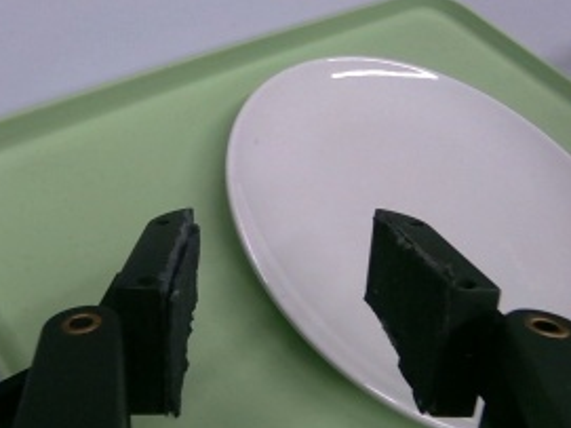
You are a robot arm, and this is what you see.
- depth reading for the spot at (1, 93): 20.5 centimeters
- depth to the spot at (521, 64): 35.4 centimeters
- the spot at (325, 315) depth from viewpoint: 18.5 centimeters
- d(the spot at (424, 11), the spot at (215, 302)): 30.3 centimeters
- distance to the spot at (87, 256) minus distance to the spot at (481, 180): -10.0 centimeters
